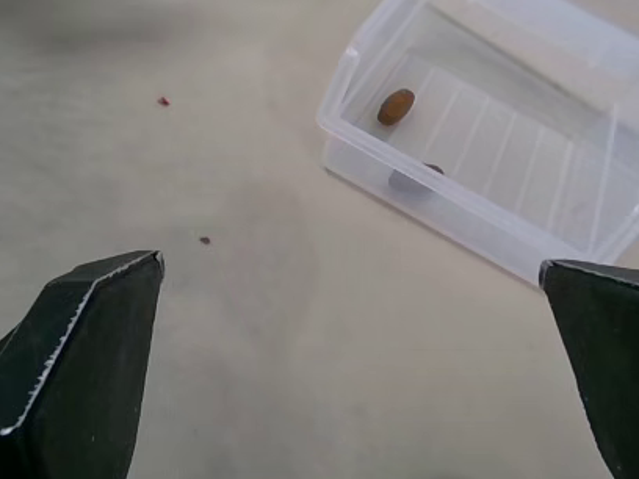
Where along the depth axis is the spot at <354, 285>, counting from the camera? 18.4 cm
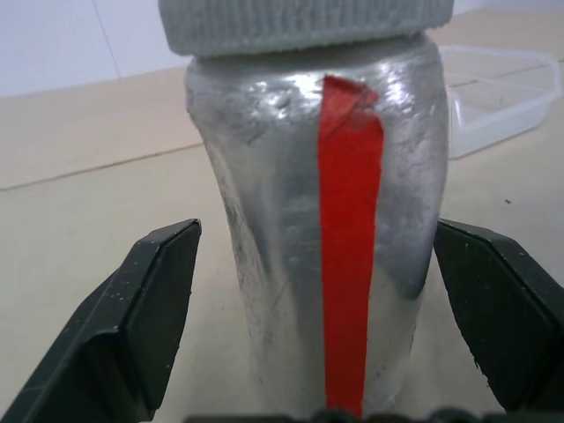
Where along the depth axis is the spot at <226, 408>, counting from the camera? 10.3 cm
